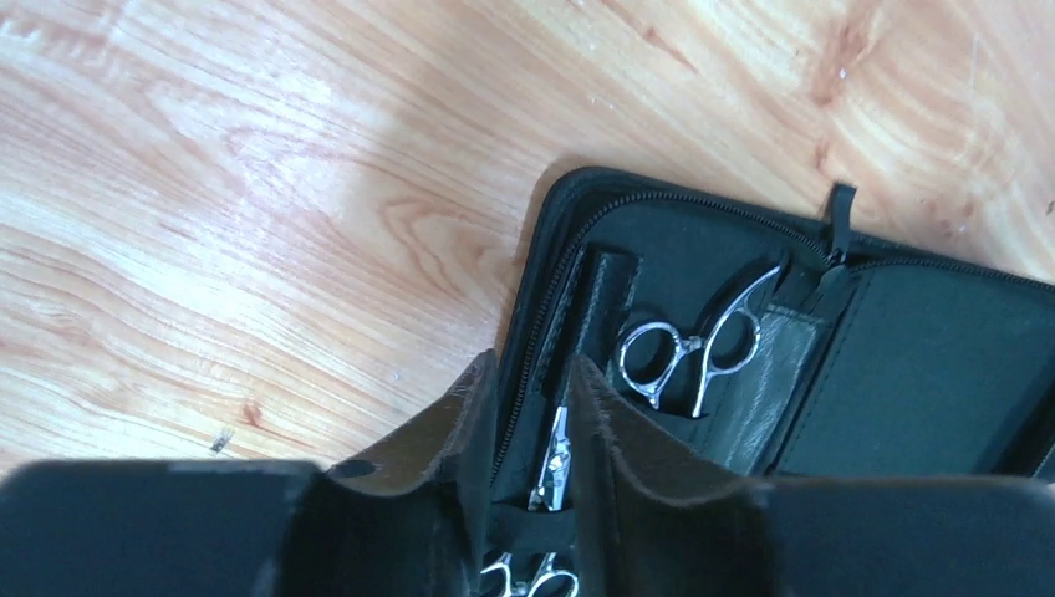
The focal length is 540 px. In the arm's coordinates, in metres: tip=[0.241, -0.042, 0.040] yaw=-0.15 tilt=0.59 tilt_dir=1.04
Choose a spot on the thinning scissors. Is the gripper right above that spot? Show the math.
Thinning scissors: at (697, 342)
Spot straight below the gripper: (513, 331)
Gap right in the picture: about 0.063 m
Gap up in the picture: about -0.008 m
Picture right, in the arm's axes = (cos(yaw), sin(yaw)) = (cos(-0.15), sin(-0.15)) = (0.989, -0.149)
Picture up, in the arm's axes = (-sin(yaw), cos(yaw)) = (0.149, 0.989)
Move = gap right * picture right + gap up * picture up = 0.063 * (0.989, -0.149) + (-0.008) * (0.149, 0.989) = (0.061, -0.017) m
New position = tip + move = (0.241, -0.042) + (0.061, -0.017) = (0.302, -0.059) m
Distance to move = sqrt(0.061^2 + (-0.017)^2) = 0.063 m
Lined up (within 0.02 m)? 0.063 >= 0.02, so no
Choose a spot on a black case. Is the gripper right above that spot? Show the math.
Black case: at (895, 384)
Spot straight below the gripper: (513, 331)
Gap right in the picture: about 0.147 m
Gap up in the picture: about -0.030 m
Picture right, in the arm's axes = (cos(yaw), sin(yaw)) = (cos(-0.15), sin(-0.15)) = (0.989, -0.149)
Picture up, in the arm's axes = (-sin(yaw), cos(yaw)) = (0.149, 0.989)
Move = gap right * picture right + gap up * picture up = 0.147 * (0.989, -0.149) + (-0.030) * (0.149, 0.989) = (0.141, -0.052) m
New position = tip + move = (0.241, -0.042) + (0.141, -0.052) = (0.382, -0.094) m
Distance to move = sqrt(0.141^2 + (-0.052)^2) = 0.150 m
Lined up (within 0.02 m)? 0.150 >= 0.02, so no
